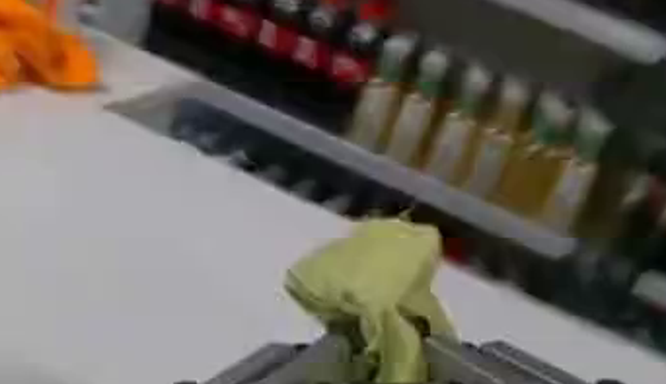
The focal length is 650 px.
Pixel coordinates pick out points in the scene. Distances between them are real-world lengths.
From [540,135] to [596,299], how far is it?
0.28 m

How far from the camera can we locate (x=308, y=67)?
112.7 centimetres

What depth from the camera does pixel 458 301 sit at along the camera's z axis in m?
0.55

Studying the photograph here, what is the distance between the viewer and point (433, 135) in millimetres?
1126

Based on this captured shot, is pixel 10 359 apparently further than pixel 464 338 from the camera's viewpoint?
No

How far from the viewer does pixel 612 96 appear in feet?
4.01

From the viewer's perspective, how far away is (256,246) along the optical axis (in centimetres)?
50.7

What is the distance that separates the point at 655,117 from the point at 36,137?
879 millimetres

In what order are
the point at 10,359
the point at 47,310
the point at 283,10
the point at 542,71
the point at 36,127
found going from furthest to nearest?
the point at 542,71 > the point at 283,10 > the point at 36,127 > the point at 47,310 > the point at 10,359

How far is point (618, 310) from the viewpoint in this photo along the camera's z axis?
1.01 meters

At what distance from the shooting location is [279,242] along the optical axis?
1.723 feet

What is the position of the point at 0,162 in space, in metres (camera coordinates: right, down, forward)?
(-0.245, -0.022, 0.474)

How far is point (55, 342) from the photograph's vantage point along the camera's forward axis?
32.8 centimetres

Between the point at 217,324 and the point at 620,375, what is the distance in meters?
0.35

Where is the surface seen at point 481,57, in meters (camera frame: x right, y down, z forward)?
(0.316, -0.286, 1.352)

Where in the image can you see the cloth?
(376, 299)

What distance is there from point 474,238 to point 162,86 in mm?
726

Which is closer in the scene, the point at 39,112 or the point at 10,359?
the point at 10,359
